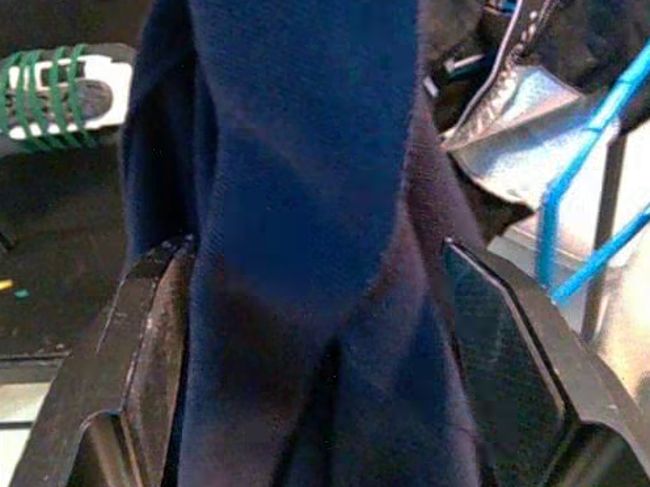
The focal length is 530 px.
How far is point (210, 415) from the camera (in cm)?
10.3
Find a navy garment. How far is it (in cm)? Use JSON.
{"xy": [282, 142], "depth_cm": 8.6}
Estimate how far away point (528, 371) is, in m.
0.077
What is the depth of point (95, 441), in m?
0.066
